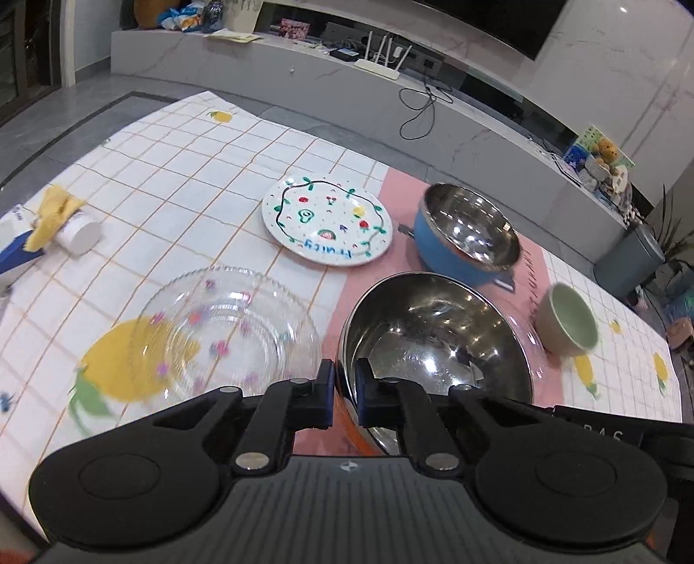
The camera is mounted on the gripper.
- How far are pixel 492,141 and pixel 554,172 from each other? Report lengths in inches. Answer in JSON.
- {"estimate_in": 13.2}
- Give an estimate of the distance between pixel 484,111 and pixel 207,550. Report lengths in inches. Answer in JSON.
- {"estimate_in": 69.4}
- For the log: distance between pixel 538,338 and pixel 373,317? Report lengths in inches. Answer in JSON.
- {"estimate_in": 11.3}
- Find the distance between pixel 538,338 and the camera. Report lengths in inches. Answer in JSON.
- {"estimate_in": 14.0}
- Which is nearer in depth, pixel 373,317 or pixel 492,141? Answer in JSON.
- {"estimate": "pixel 373,317"}
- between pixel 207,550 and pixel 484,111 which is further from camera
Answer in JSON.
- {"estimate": "pixel 484,111"}
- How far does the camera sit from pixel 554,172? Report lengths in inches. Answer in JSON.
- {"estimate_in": 47.4}
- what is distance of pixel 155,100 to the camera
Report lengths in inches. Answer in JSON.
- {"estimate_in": 46.4}
